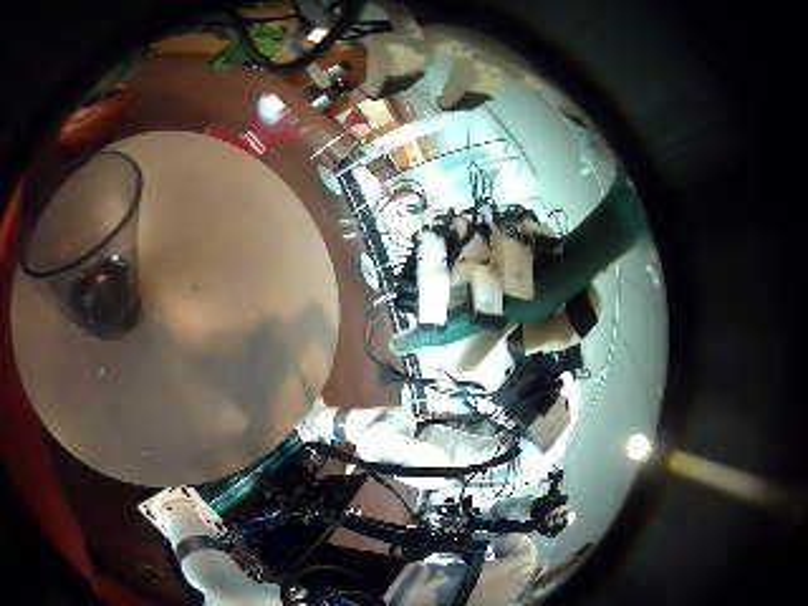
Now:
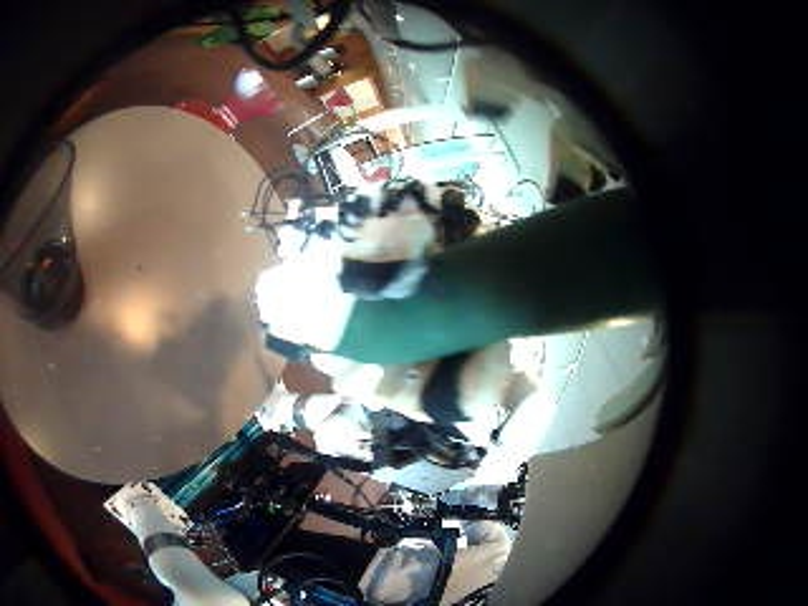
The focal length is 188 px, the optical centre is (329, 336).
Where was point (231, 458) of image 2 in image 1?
[270, 468]
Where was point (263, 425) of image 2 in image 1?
[303, 438]
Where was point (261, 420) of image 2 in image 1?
[301, 433]
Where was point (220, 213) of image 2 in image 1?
[266, 239]
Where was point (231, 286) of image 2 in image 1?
[282, 308]
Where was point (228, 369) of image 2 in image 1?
[276, 384]
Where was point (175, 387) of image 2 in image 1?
[227, 398]
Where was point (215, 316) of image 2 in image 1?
[266, 336]
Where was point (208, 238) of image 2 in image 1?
[257, 262]
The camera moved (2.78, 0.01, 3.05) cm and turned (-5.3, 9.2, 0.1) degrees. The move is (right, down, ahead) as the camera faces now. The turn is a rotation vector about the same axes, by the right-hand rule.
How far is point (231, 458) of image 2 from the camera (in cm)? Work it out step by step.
Same point in image 1: (270, 468)
Lens distortion: too large to triangulate
Depth by eye ≈ 39.9 cm
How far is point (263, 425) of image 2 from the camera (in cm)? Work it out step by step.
Same point in image 1: (303, 438)
Lens distortion: too large to triangulate
Depth by eye ≈ 50.3 cm
